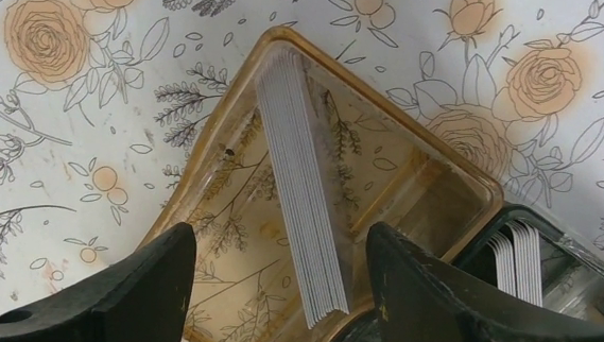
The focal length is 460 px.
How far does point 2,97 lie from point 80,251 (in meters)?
0.080

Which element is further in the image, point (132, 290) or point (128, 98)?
point (128, 98)

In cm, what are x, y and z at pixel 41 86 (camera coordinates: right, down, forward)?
(-11.5, -3.7, 19.7)

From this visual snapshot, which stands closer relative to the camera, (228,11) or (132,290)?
(132,290)

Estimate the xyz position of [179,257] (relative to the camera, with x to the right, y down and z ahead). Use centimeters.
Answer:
(-3.3, 2.4, 12.4)

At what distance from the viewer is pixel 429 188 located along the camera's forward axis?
0.625 feet

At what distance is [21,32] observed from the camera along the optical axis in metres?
0.191

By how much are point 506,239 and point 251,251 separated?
11.5cm

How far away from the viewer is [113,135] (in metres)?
0.201

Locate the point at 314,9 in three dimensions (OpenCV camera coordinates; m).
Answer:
(0.005, -0.063, 0.179)

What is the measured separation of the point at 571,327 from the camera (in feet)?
0.210

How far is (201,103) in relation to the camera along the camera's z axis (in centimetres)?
19.3

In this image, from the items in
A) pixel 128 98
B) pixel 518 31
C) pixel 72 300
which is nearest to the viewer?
pixel 72 300

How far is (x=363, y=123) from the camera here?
0.190 m

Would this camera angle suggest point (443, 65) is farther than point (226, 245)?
No

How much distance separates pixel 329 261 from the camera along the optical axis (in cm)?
14.6

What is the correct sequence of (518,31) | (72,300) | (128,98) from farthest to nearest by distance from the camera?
(128,98) → (518,31) → (72,300)

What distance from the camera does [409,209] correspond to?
0.195 meters

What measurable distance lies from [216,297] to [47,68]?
0.424 feet

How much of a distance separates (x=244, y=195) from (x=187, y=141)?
3.5cm

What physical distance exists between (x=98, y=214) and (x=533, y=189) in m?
0.193

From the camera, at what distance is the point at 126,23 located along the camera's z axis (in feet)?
0.611

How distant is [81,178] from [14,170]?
0.034m
